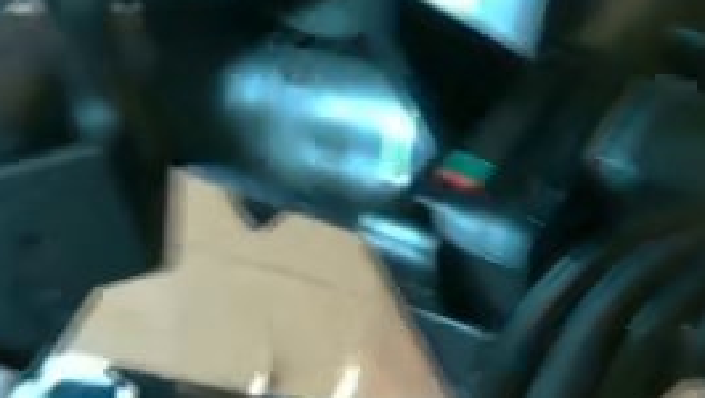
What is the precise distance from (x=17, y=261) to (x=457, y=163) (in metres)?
0.112

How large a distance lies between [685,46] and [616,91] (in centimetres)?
1.6

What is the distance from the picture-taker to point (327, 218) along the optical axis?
0.199m

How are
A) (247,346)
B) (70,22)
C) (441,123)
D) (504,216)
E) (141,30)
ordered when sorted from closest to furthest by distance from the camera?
(504,216), (441,123), (70,22), (141,30), (247,346)

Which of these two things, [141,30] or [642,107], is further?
[141,30]

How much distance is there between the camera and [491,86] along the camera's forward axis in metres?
0.157

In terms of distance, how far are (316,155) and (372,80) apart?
2.1cm

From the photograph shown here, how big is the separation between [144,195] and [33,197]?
0.074ft

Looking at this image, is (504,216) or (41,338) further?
(41,338)

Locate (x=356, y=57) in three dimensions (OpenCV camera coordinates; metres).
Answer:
(0.002, -0.029, 0.184)

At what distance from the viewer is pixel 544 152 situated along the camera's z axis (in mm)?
136

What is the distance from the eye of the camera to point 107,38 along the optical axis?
19.5 cm

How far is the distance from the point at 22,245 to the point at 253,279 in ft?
2.541

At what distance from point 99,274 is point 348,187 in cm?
6.5

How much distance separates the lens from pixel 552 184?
13.1 cm

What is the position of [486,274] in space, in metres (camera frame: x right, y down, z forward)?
(0.021, 0.012, 0.135)

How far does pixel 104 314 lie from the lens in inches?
36.50

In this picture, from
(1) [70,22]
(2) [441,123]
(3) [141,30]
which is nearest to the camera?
(2) [441,123]

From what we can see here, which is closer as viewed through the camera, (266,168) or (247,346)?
(266,168)

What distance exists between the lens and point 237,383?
3.217ft

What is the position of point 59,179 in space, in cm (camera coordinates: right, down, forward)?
(-6.0, -0.4, 19.2)

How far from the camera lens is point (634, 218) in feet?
0.434

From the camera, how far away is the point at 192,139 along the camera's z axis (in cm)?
21.7
